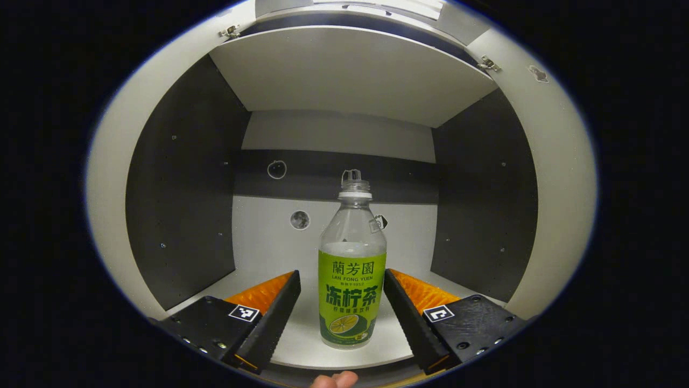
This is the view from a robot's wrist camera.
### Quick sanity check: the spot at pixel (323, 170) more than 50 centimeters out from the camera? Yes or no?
No.

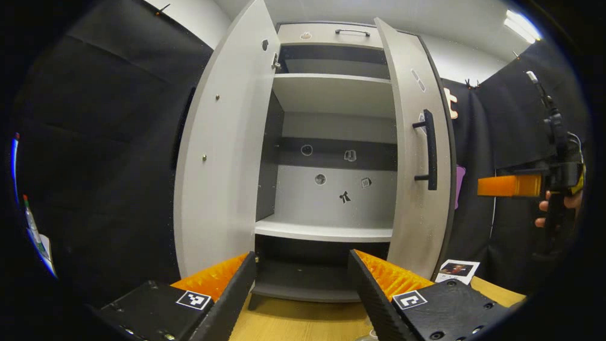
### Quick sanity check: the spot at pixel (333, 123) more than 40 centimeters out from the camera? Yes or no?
Yes.

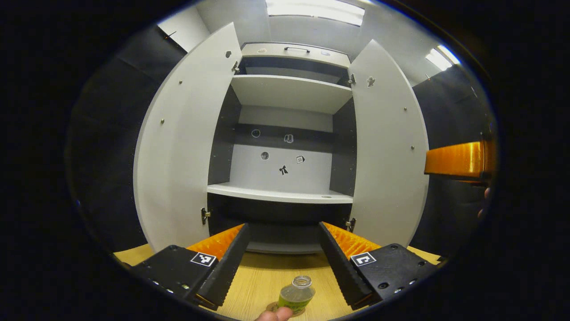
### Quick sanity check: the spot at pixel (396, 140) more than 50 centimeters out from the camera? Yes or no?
No.

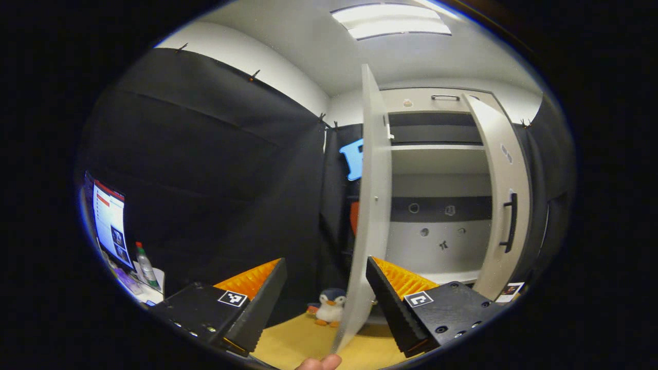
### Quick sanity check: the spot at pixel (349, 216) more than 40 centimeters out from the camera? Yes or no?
Yes.

